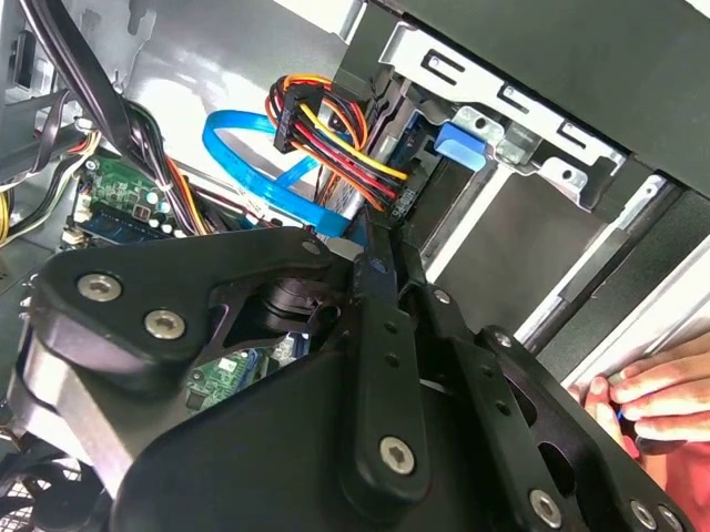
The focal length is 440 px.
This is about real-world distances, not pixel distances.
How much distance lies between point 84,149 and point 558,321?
0.907ft

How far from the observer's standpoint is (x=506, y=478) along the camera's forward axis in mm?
69

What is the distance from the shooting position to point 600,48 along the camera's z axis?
0.384ft

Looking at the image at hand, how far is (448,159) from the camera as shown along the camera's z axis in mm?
152

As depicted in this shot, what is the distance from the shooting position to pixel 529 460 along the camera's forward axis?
0.244 feet

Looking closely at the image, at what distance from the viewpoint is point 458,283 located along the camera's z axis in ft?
0.920

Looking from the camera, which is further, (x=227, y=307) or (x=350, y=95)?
(x=350, y=95)

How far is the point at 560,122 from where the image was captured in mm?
130

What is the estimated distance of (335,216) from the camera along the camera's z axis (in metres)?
0.159

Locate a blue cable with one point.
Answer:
[229,161]

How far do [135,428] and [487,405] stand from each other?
6.1cm

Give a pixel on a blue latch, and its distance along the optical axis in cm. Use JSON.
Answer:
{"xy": [460, 144], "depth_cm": 14.1}

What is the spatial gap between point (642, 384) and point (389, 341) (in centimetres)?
38.7

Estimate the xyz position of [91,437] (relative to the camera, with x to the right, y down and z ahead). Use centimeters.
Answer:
(-3.9, 2.6, 6.6)

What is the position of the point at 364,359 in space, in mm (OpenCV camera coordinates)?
(2, 17, 79)

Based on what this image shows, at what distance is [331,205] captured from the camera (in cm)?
23.6

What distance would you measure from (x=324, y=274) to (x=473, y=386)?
0.047 m

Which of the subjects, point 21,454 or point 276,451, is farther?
point 21,454

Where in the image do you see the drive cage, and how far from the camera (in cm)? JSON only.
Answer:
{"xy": [521, 144], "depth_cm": 15.0}

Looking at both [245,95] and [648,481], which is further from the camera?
[245,95]
